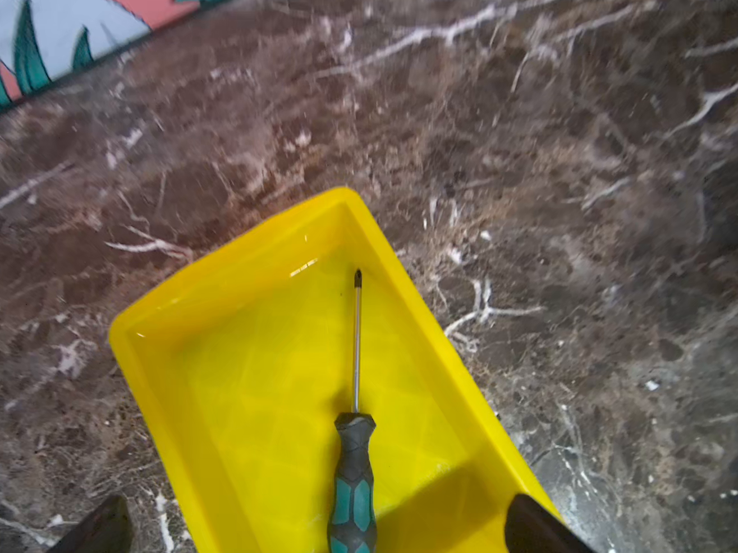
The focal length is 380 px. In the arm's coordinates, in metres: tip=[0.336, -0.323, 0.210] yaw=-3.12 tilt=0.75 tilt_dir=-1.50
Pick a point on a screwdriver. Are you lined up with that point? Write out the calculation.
Screwdriver: pixel (355, 441)
Going straight down, the gripper lands at: (327, 453)
Gap right in the picture ~ 0.019 m
Gap up in the picture ~ 0.010 m
Picture right, in the arm's axes = (cos(yaw), sin(yaw)) = (cos(-3.12), sin(-3.12)) = (-1.000, -0.022)
Picture up, in the arm's axes = (-sin(yaw), cos(yaw)) = (0.022, -1.000)
Move = gap right * picture right + gap up * picture up = 0.019 * (-1.000, -0.022) + 0.010 * (0.022, -1.000) = (-0.019, -0.010) m
Target = tip + move = (0.336, -0.323) + (-0.019, -0.010) = (0.317, -0.333) m
Length of the move = sqrt((-0.019)**2 + (-0.010)**2) = 0.021 m
Lined up (within 0.02 m)? 0.021 >= 0.02, so no
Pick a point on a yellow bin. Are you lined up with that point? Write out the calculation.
Yellow bin: pixel (232, 262)
Going straight down, the gripper lands at: (327, 453)
Gap right in the picture ~ -0.058 m
Gap up in the picture ~ 0.113 m
Picture right, in the arm's axes = (cos(yaw), sin(yaw)) = (cos(-3.12), sin(-3.12)) = (-1.000, -0.022)
Picture up, in the arm's axes = (-sin(yaw), cos(yaw)) = (0.022, -1.000)
Move = gap right * picture right + gap up * picture up = -0.058 * (-1.000, -0.022) + 0.113 * (0.022, -1.000) = (0.060, -0.112) m
Target = tip + move = (0.336, -0.323) + (0.060, -0.112) = (0.396, -0.435) m
Length of the move = sqrt(0.060**2 + (-0.112)**2) = 0.127 m
Lined up (within 0.02 m)? 0.127 >= 0.02, so no
